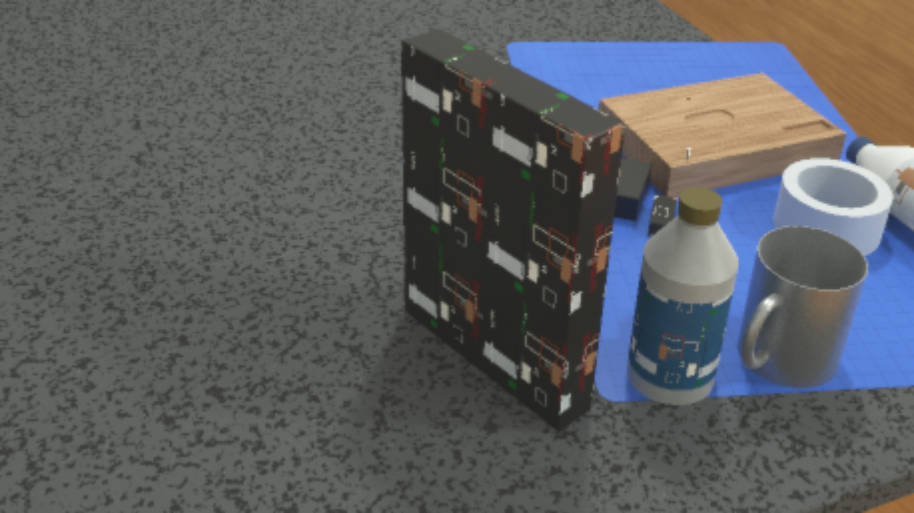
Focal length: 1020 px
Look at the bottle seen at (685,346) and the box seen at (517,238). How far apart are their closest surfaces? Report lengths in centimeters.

4.4 centimetres.

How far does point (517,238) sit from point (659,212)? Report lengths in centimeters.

30.2 centimetres.

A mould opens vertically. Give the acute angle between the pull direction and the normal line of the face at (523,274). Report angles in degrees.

90 deg.

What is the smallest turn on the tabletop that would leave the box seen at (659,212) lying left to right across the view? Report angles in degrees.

75 deg.

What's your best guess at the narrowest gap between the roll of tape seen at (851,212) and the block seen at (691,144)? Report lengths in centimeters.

4.7 centimetres.

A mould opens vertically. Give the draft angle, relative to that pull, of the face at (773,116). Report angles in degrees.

90 deg.

